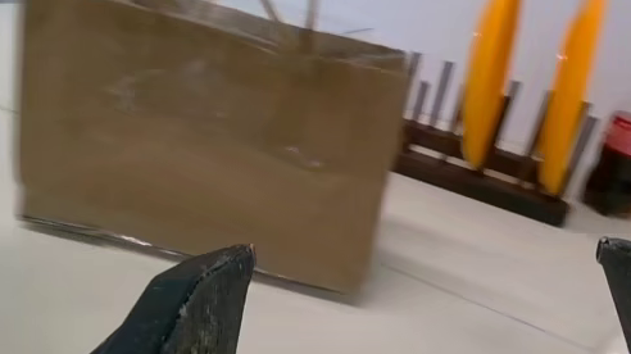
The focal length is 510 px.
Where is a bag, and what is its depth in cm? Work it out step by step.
Pixel: (191, 126)
Edges: (21, 87), (389, 170)
Span in pixels = sqrt((389 - 21)^2 + (170 - 87)^2) = 377 px
True span ≈ 19.5 cm
Distance = focal length * true span / span in pixels = 510 * 19.5 / 377 = 26.4 cm
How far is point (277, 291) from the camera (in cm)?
29.3
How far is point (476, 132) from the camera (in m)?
0.432
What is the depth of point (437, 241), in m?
0.388
